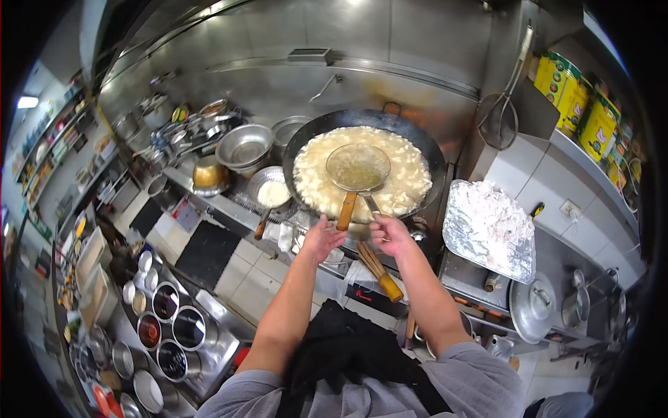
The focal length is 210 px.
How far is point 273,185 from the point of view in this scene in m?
1.088

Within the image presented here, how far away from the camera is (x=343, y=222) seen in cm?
62.0

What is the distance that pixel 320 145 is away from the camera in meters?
0.970

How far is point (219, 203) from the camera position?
107.5 centimetres

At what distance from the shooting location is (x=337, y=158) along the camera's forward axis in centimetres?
91.5

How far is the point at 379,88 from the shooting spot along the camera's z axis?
1079 mm

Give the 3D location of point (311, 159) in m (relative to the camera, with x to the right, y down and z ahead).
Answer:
(-0.077, -0.226, 0.914)

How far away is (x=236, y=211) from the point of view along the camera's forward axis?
103.0 centimetres

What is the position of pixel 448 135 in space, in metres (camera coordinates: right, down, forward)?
(0.569, -0.360, 0.856)

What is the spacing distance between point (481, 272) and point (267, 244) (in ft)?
3.755

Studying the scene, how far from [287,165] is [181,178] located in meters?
1.024

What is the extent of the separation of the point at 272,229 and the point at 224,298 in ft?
3.676

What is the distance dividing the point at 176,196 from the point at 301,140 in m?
1.551

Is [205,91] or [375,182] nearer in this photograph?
[375,182]

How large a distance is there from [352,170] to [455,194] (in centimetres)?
43.8

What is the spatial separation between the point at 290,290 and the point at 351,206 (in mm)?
357

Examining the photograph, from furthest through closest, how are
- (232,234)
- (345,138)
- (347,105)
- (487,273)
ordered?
(232,234) → (347,105) → (345,138) → (487,273)

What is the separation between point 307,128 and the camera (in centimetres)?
98.9

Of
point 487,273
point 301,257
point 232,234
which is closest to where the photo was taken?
point 301,257

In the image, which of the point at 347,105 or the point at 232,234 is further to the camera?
the point at 232,234

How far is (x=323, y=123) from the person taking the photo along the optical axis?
1020 mm

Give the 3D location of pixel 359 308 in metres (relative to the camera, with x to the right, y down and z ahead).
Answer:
(0.219, 0.701, 1.423)

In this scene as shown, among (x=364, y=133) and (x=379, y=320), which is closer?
(x=364, y=133)
